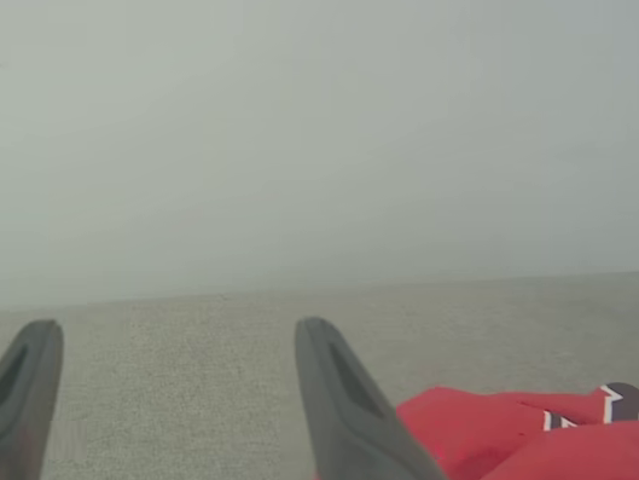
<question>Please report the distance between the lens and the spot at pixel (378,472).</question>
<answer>Close to 3 inches.</answer>
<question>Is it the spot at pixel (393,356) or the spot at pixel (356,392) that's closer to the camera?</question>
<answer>The spot at pixel (356,392).</answer>
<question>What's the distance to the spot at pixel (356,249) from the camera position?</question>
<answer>The depth is 28 inches.</answer>
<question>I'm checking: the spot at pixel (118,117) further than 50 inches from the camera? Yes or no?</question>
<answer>no</answer>
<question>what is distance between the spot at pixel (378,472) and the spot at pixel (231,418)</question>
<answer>Approximately 10 inches.</answer>
